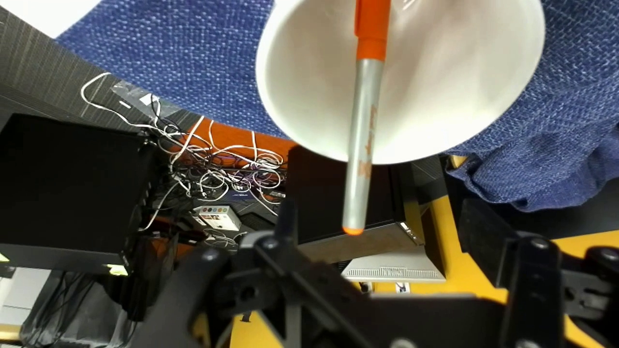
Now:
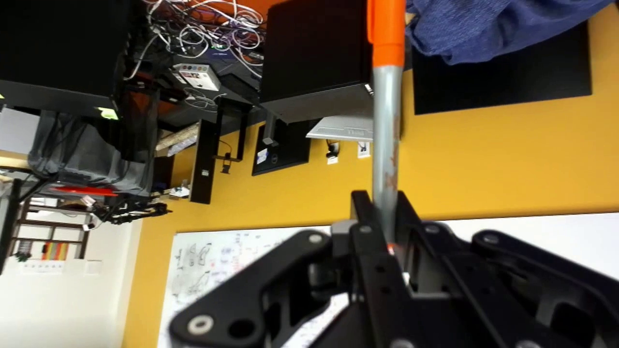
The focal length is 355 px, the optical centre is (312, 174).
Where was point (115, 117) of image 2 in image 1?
[124, 272]
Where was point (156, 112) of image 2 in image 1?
[173, 257]
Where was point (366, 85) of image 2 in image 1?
[401, 223]
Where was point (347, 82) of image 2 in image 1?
[380, 222]
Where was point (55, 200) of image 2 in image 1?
out of view
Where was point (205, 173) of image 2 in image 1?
hidden
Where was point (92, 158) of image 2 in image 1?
[94, 322]
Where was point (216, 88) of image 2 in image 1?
[237, 227]
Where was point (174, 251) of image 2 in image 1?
out of view
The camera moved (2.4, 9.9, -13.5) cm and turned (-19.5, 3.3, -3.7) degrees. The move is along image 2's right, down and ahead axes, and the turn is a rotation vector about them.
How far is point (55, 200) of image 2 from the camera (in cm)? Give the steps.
Same point in image 1: out of view, so can't triangulate
Estimated depth ≈ 212.3 cm
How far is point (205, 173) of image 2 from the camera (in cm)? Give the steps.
Same point in image 1: hidden, so can't triangulate
Estimated depth ≈ 247.5 cm
